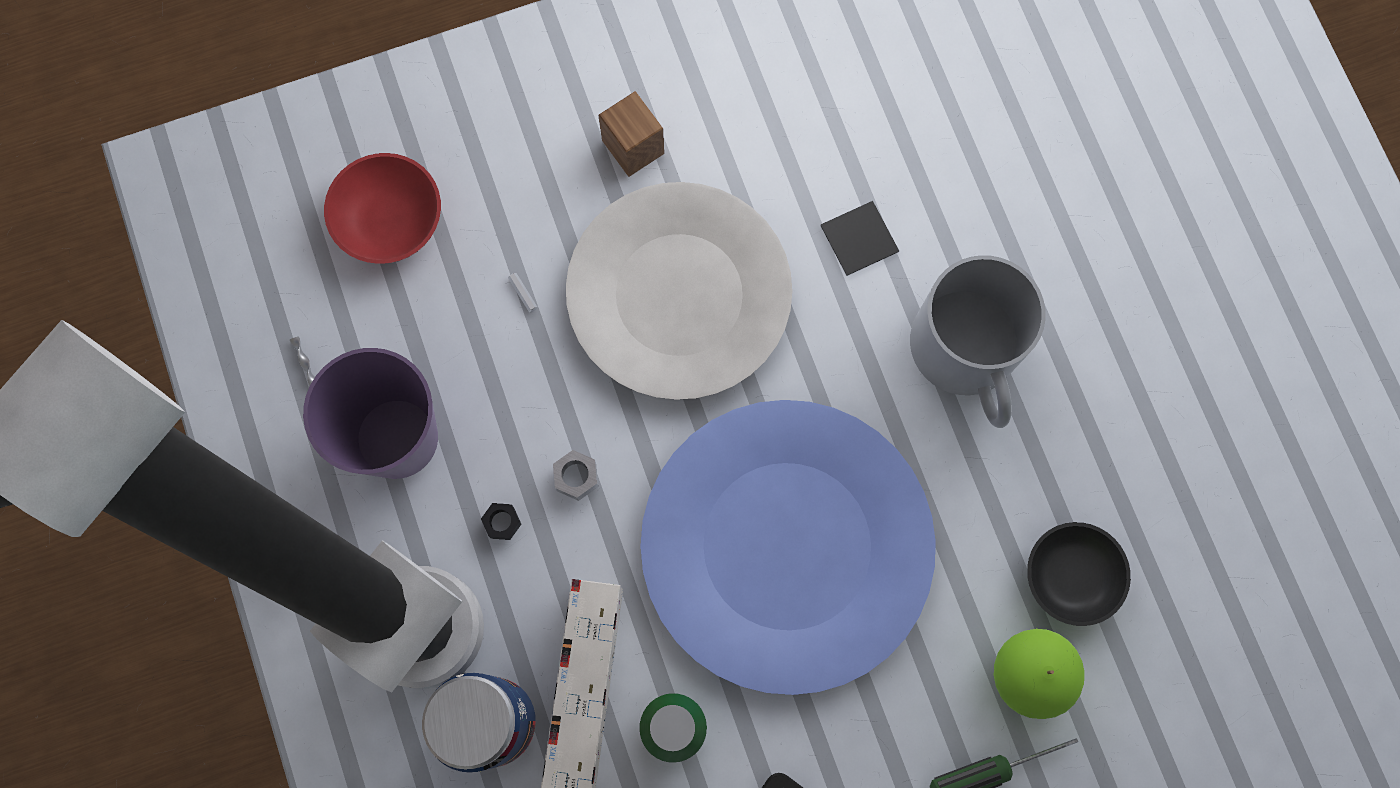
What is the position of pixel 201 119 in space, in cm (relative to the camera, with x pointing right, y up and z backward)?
(-40.6, 22.4, -117.8)

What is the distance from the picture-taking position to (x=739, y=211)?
114.5cm

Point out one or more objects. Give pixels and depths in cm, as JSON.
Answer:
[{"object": "nut", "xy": [492, 513], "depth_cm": 109.6}, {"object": "block", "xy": [631, 133], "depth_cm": 112.0}]

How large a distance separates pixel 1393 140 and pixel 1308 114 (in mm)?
930

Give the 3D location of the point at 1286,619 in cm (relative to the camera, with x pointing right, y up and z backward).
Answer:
(44.4, -17.1, -109.5)

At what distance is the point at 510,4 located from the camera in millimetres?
2024

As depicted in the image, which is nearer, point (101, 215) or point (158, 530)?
point (158, 530)

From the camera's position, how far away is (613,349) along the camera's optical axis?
1125 millimetres

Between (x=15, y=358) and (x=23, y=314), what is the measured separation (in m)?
0.060

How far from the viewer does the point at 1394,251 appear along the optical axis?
1160 mm

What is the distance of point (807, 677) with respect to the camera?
107.0 centimetres

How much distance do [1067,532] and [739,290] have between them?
12.35 inches

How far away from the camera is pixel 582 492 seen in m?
1.095

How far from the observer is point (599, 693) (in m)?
1.033

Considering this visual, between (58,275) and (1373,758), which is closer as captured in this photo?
(1373,758)

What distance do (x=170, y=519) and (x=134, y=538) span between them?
4.090ft

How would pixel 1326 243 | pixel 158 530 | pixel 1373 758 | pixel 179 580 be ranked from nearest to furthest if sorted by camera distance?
pixel 158 530 → pixel 1373 758 → pixel 1326 243 → pixel 179 580

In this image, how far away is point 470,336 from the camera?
3.738 feet
